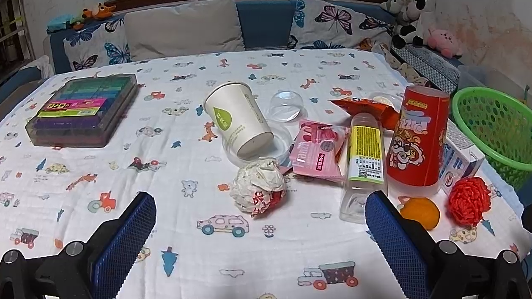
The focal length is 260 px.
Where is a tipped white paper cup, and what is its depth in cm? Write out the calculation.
Position in the image: (237, 117)
Opposite edges: (219, 86), (258, 150)
Size in the image = sqrt((258 - 219)^2 + (150 - 86)^2) = 75 px
Real size ≈ 9.6 cm
Distance from the camera = focal length * real size / size in the image = 260 * 9.6 / 75 = 33.3 cm
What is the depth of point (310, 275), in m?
0.207
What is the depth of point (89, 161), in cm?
33.9
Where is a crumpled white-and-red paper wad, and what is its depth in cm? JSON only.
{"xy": [259, 186], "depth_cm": 24.4}
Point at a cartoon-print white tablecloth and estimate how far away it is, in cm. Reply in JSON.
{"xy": [182, 260], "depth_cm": 22.0}
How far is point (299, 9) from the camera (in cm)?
129.6
